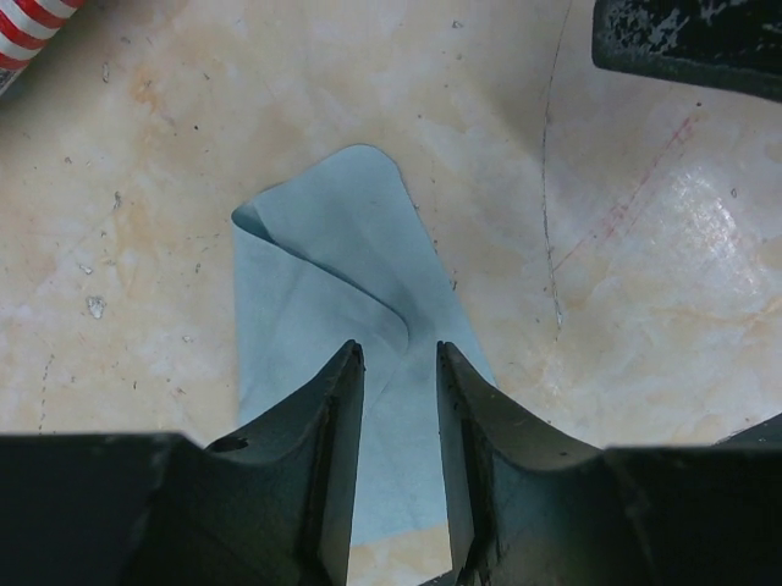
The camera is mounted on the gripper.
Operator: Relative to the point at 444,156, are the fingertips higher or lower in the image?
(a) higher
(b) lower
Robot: b
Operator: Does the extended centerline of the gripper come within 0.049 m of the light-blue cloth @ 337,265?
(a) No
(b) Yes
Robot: b
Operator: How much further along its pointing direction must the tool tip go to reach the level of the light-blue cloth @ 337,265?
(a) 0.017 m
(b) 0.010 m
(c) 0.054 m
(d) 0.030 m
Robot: d
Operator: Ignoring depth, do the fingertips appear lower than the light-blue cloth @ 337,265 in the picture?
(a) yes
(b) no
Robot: a
